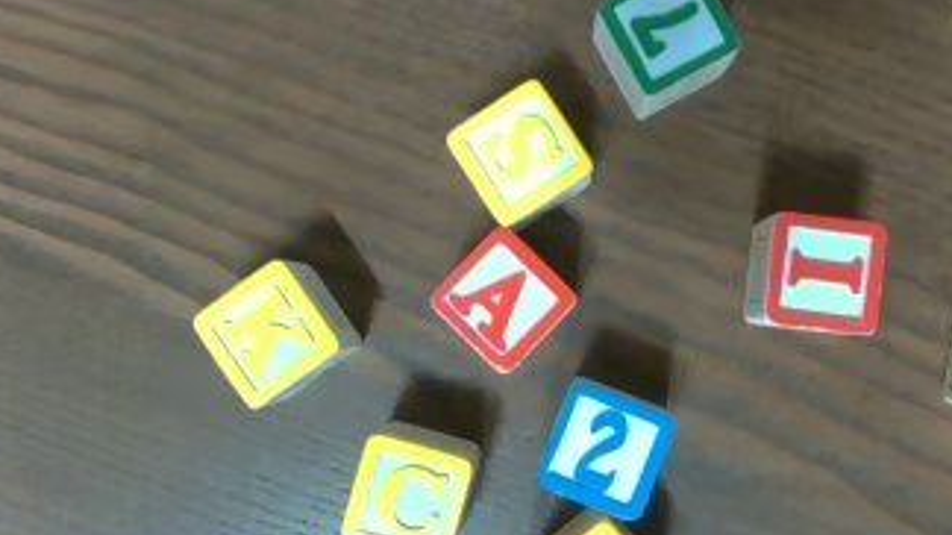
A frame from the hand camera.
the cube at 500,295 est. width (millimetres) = 30
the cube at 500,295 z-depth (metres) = 0.256
